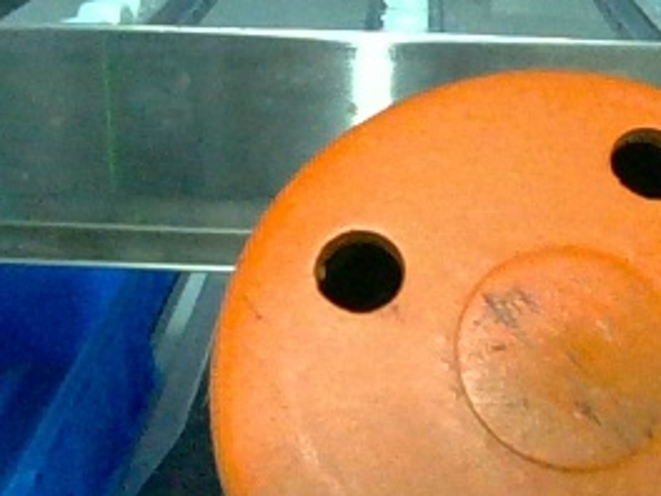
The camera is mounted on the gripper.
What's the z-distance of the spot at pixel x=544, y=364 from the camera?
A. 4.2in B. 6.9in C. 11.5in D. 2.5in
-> D
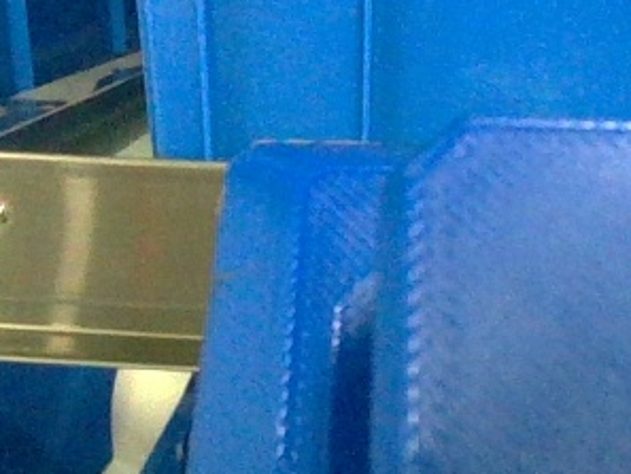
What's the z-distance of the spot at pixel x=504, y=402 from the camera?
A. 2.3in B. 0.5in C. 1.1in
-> A
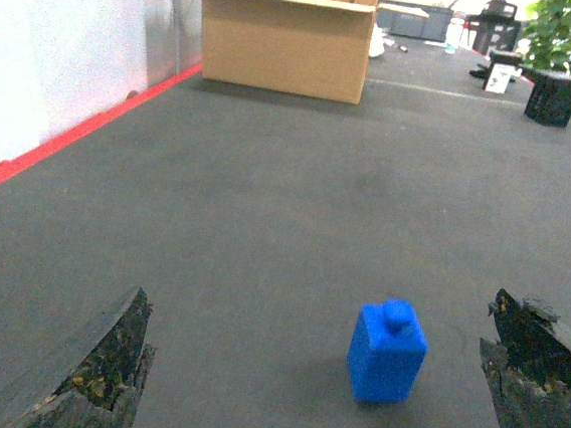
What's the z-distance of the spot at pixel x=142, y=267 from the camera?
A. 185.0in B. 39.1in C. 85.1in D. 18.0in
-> D
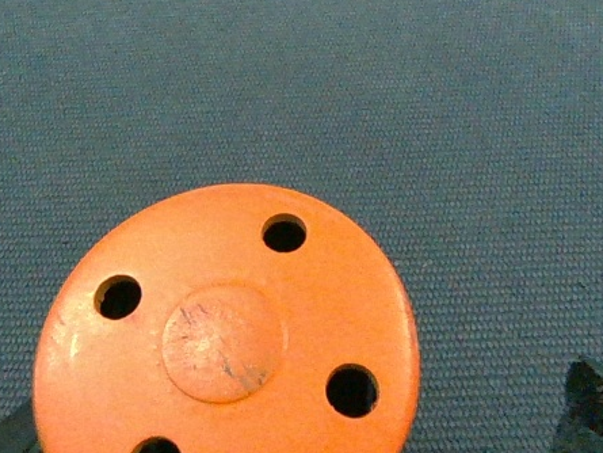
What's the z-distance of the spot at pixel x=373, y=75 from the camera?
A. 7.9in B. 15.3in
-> A
